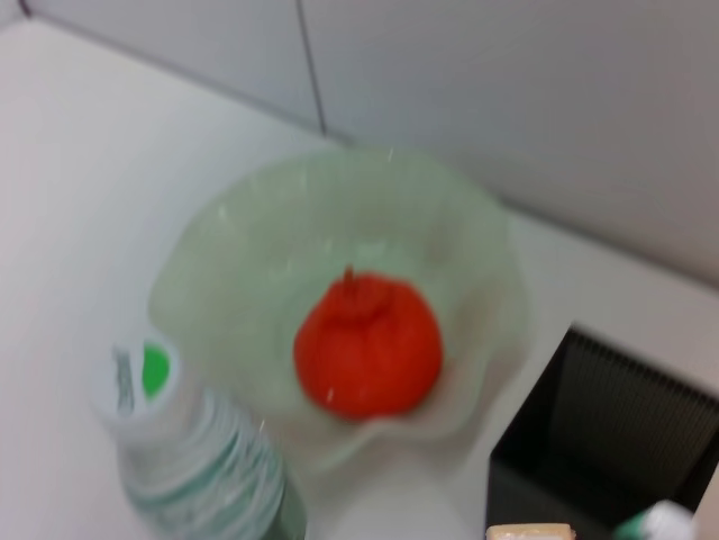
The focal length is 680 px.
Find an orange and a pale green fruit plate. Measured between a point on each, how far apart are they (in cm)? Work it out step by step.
Orange: pixel (366, 348), depth ≈ 36.7 cm
Pale green fruit plate: pixel (472, 236), depth ≈ 41.9 cm
Gap across the image ≈ 9.1 cm
Depth gap = 41.9 − 36.7 = 5.2 cm
Straight-line distance = √(gap across the image² + depth gap²) = √(9.1² + 5.2²) = 10.5 cm
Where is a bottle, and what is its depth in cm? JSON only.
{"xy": [191, 471], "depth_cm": 25.0}
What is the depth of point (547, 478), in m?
0.360
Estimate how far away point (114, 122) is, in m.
0.597
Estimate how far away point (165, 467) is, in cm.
24.6
